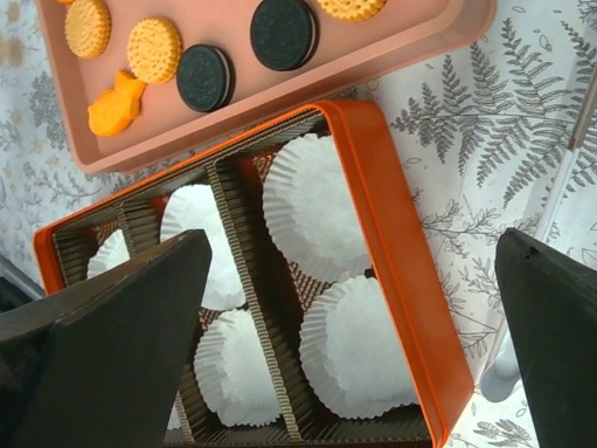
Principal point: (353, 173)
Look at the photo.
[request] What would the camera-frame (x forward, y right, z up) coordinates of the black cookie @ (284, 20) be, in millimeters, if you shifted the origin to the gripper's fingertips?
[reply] (156, -41, 111)
